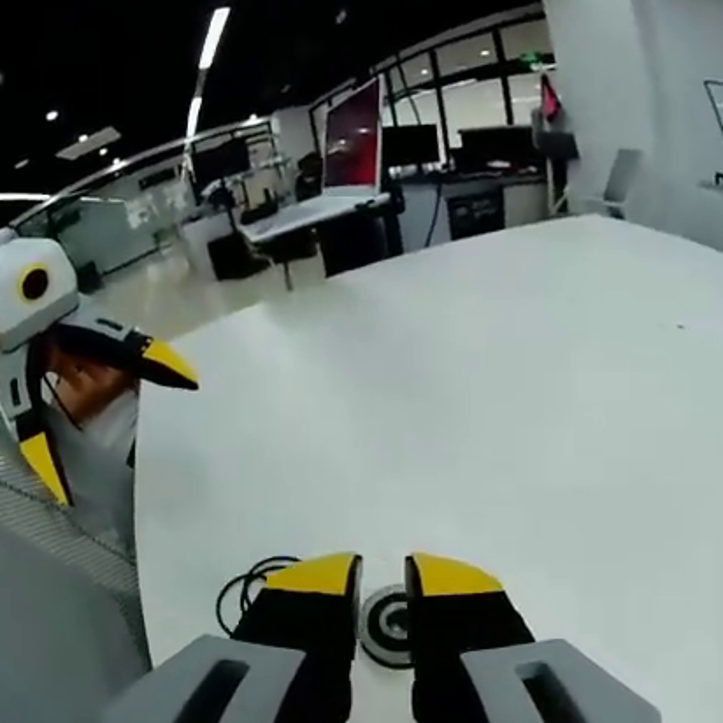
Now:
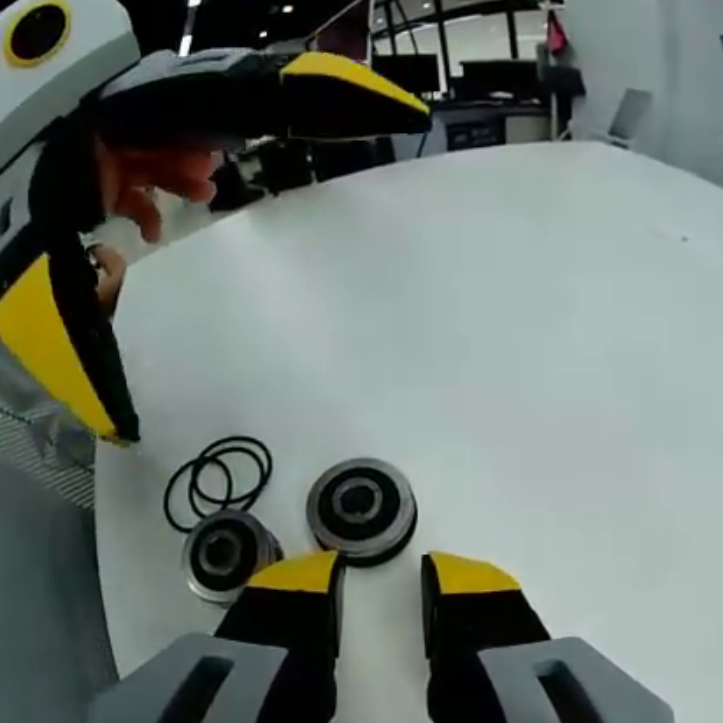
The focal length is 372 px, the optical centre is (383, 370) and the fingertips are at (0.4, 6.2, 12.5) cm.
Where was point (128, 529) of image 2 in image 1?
[170, 608]
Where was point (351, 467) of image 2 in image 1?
[394, 591]
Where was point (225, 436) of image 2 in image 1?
[265, 553]
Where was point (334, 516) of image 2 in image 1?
[380, 633]
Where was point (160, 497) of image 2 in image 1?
[211, 604]
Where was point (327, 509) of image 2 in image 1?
[375, 627]
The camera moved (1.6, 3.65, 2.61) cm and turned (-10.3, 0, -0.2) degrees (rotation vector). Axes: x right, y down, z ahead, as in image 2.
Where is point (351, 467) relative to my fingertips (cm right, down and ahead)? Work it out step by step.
In image 1: (394, 591)
Lens distortion: too large to triangulate
Depth ~ 14.6 cm
Right of the camera = (x - centre x) * depth / focal length = (351 - 383) * 14.6 / 372 = -1.3 cm
Down from the camera = (y - centre y) * depth / focal length = (467 - 370) * 14.6 / 372 = 3.8 cm
Offset = (right, down, depth) - fingertips = (-1.3, 3.8, 14.6) - (0.4, 6.2, 12.5) = (-1.7, -2.4, 2.1) cm
Would closing now pinch that exact spot? no
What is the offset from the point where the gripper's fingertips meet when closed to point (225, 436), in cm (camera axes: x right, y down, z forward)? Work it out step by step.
In image 1: (265, 553)
Lens distortion: significant, but it mostly cancels in the depth
With the camera's turn undone = (265, 553) rotated by (10.3, 0, 0.2) degrees = (272, 476)
Disparity in x = 272 - 225 = 47 px
Pixels from centre = 272 - 383 = -111 px
Depth = (focal length * move right - pixels from centre * move ahead) / disparity = (372 * 1.6 - (-111) * 2.61) / 47 = (595.2 - (-289.71)) / 47 = 884.91 / 47 = 18.8 cm
Right of the camera ~ -8.6 cm
Down from the camera ~ 3.6 cm
Offset = (right, down, depth) - fingertips = (-8.6, 3.6, 18.8) - (0.4, 6.2, 12.5) = (-9.0, -2.6, 6.3) cm
Would closing now pinch that exact spot? no
